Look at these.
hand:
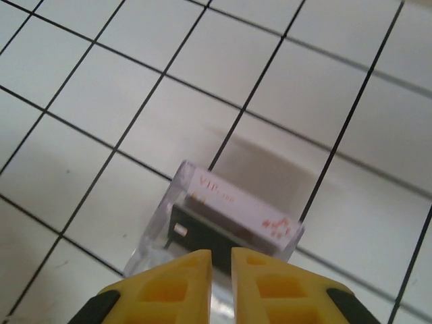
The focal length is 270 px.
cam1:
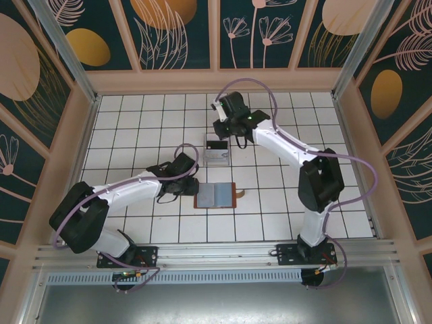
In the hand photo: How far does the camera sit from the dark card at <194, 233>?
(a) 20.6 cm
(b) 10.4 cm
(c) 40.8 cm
a
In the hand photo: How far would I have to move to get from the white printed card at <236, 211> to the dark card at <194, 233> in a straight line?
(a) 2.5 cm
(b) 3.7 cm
b
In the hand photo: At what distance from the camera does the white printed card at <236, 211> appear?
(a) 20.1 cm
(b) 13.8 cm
a
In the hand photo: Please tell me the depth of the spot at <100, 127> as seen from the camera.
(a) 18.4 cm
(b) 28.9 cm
b
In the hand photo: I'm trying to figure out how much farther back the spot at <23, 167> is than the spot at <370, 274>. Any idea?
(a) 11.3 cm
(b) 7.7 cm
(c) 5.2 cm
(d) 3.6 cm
c
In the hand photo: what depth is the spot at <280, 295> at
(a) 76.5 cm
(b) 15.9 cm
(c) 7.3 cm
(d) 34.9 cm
c
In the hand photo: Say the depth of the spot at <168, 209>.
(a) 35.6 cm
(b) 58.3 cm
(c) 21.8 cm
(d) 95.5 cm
c
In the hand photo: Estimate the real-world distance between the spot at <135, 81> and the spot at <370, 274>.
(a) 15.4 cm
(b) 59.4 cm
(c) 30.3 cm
c
